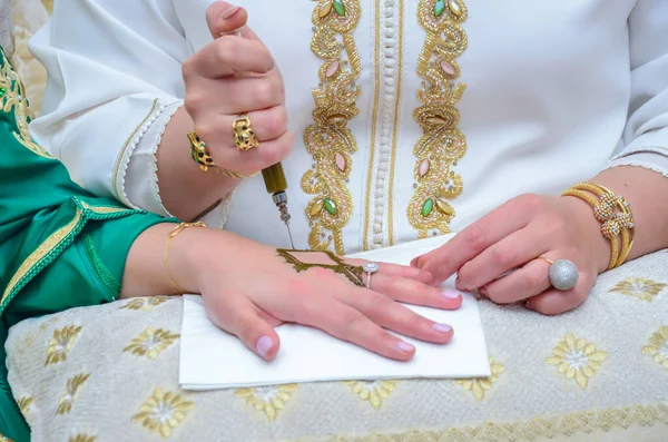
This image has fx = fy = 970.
Input: What's the span of the white tissue paper along its longest direction? Report lengths in mm. A rough figure will do. Number only.
Output: 178
Input: Which of the henna applicator and the white tissue paper is at the front, depth-wise?
Output: white tissue paper
